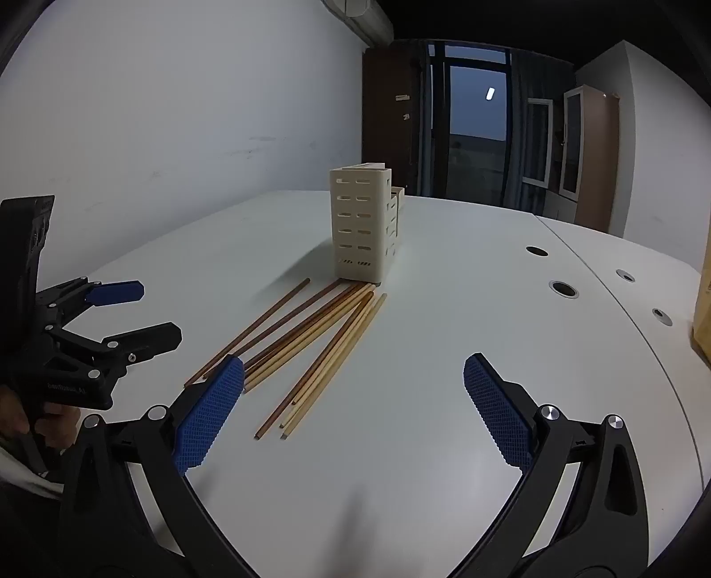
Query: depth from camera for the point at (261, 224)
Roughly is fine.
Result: 27 in
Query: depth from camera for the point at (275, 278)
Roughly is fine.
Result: 16 in
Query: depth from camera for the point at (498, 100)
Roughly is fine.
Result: 91 in
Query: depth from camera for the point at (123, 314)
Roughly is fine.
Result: 12 in
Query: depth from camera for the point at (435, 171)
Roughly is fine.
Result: 118 in
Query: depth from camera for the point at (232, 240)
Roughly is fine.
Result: 23 in
